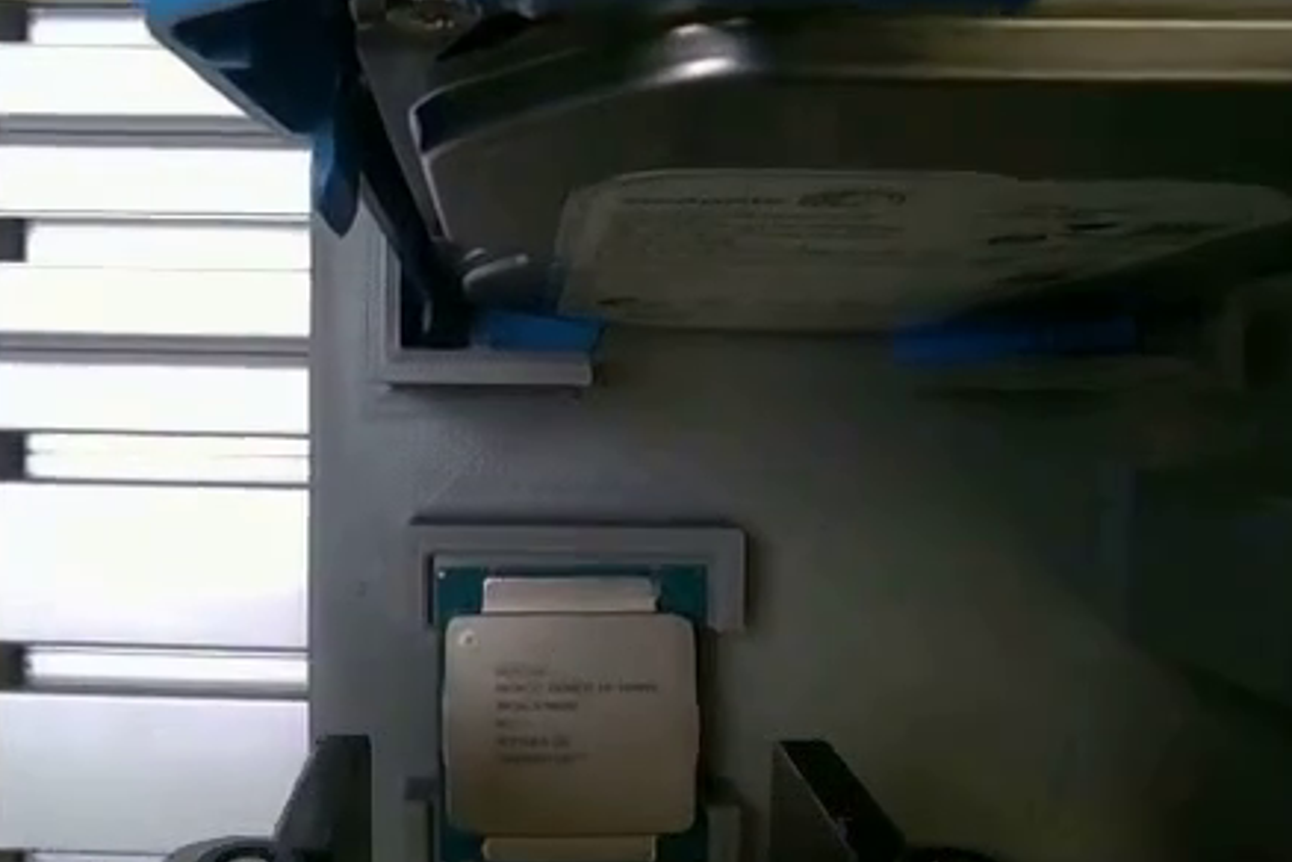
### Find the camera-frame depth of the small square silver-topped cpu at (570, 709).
190 millimeters.

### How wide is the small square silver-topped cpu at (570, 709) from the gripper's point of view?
42 millimeters.

